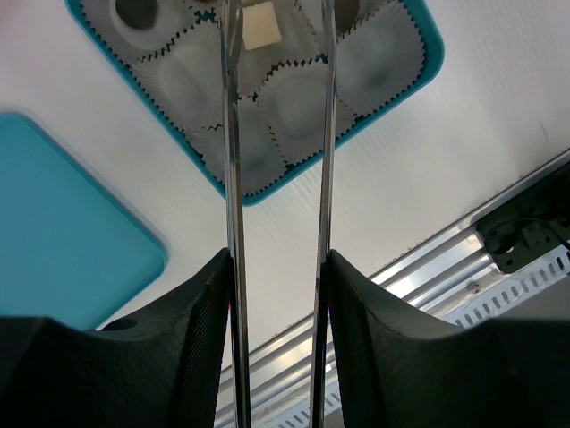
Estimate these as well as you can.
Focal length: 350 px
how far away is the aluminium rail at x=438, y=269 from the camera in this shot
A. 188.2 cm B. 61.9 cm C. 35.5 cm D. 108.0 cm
C
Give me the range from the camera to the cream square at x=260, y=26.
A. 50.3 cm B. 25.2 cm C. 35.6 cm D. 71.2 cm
B
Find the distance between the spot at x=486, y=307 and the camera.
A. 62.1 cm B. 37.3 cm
B
